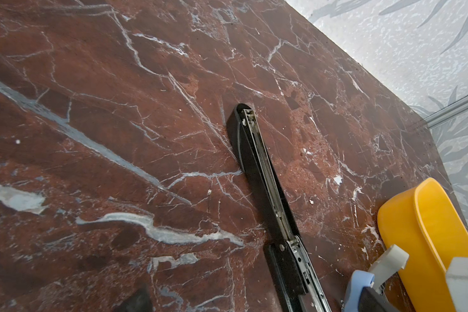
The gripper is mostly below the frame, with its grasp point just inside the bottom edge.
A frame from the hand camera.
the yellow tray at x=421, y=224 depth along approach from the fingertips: 0.15m
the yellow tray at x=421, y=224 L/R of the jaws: right
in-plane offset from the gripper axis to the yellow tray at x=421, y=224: right 0.22m and down 0.08m
